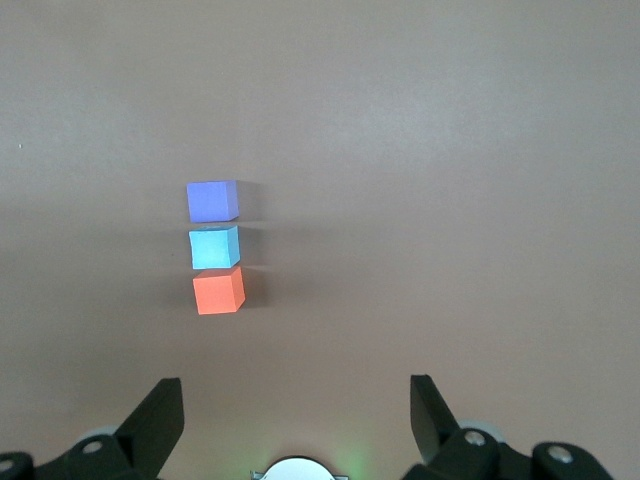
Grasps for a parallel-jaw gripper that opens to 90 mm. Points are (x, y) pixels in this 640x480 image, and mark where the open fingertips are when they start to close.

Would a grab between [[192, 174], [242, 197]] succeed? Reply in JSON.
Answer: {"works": true}

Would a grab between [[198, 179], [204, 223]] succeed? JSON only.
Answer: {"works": true}

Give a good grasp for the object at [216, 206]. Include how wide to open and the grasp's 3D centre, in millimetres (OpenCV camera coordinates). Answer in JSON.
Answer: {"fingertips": [[212, 176], [215, 223]], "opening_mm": 74, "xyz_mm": [-170, -65, 607]}

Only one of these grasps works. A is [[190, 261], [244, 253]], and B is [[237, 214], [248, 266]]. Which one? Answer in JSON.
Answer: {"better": "A", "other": "slips"}

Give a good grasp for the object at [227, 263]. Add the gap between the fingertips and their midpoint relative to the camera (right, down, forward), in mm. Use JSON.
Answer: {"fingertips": [[191, 254], [243, 255]], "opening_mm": 86, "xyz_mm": [-170, 22, 623]}

